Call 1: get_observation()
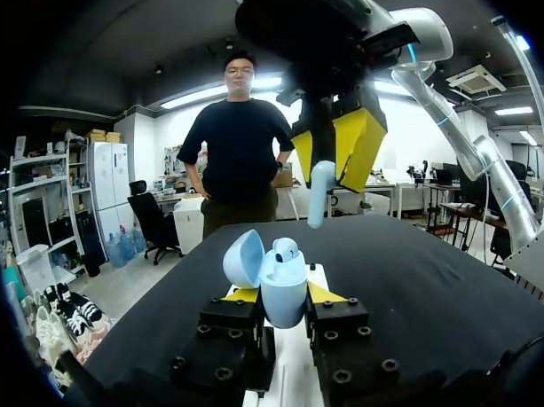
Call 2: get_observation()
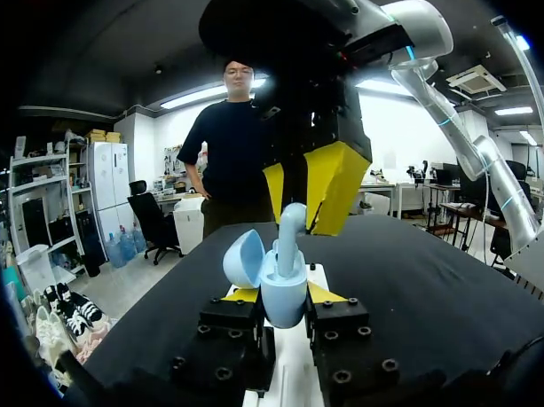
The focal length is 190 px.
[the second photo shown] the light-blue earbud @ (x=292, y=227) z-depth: 8 cm.
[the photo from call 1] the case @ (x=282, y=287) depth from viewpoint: 8 cm.
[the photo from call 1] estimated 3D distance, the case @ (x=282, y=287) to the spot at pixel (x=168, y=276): 37 cm.
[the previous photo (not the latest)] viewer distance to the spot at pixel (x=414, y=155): 268 cm.
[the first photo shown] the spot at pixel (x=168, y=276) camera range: 34 cm.
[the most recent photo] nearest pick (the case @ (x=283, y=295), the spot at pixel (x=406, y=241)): The case @ (x=283, y=295).
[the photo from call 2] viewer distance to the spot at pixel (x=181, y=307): 24 cm.
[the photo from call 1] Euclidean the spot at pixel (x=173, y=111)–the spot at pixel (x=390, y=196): 421 cm.
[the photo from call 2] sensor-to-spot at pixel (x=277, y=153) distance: 11 cm.
